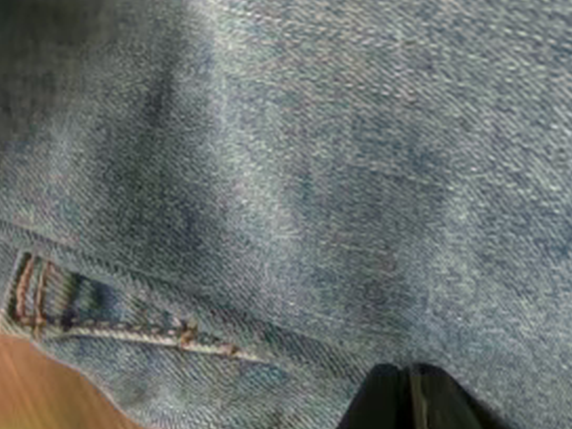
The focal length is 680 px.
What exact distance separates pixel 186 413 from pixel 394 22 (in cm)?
7.8

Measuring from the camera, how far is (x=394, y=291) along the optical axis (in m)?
0.091

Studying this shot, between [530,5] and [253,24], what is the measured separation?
4.0 centimetres

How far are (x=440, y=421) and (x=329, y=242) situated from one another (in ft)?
0.100

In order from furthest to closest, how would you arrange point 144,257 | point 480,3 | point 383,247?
1. point 144,257
2. point 383,247
3. point 480,3

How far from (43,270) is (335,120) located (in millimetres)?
78

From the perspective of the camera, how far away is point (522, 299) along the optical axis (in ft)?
0.248

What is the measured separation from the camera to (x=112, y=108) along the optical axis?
12.4cm

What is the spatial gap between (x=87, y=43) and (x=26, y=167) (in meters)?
0.029

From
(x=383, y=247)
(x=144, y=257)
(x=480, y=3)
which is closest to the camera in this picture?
(x=480, y=3)

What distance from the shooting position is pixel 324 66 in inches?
3.38

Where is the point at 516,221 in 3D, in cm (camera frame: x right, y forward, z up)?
(2.6, 7.4, -0.1)

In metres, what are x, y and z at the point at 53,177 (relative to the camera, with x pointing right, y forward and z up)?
(-0.042, 0.135, 0.007)

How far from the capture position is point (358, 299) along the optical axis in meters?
0.096

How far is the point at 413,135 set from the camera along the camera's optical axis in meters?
0.081

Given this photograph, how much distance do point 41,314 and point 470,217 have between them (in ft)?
0.311

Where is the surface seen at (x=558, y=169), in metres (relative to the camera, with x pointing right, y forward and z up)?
(0.028, 0.068, 0.005)

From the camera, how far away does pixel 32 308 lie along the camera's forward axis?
144 mm

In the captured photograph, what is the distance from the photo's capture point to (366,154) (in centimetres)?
8.6

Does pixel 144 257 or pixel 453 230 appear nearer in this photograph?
pixel 453 230

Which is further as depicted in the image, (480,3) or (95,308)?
(95,308)

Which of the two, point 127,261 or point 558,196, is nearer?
point 558,196

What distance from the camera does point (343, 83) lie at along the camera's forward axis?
8.5 centimetres
